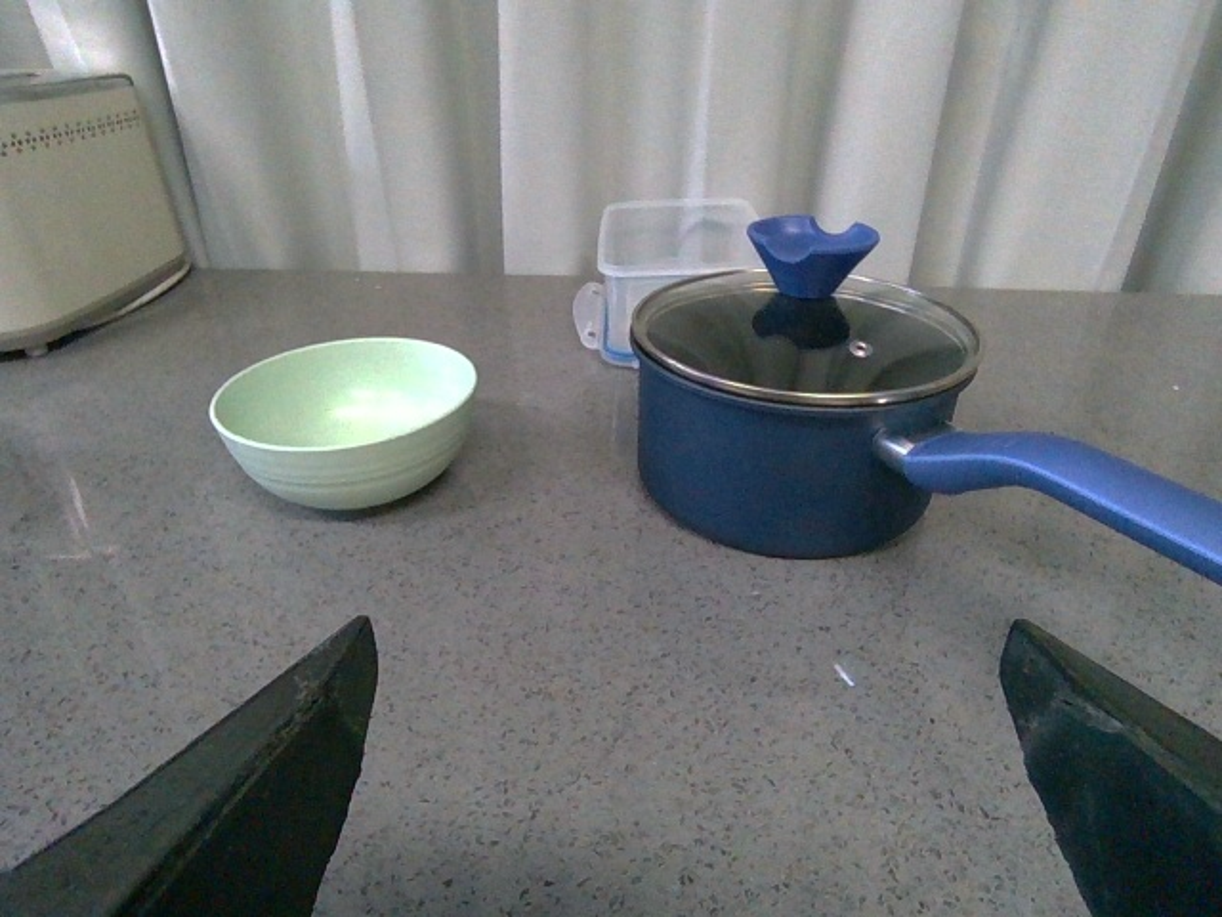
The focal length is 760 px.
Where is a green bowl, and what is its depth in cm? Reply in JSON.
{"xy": [340, 425], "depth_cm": 44.7}
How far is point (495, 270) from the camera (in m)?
0.766
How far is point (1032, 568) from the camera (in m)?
0.354
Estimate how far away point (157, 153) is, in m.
0.692
